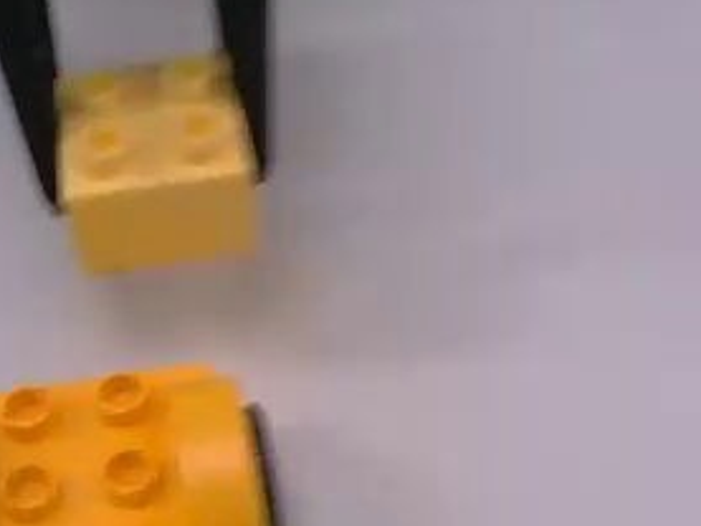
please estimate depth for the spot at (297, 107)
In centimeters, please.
Approximately 26.4 centimeters
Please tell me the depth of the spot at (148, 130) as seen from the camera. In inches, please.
Approximately 7.0 inches
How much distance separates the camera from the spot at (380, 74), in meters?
Approximately 0.274 meters
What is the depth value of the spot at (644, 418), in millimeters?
Approximately 195 millimeters
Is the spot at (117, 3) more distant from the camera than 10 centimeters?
Yes
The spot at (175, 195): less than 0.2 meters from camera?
Yes
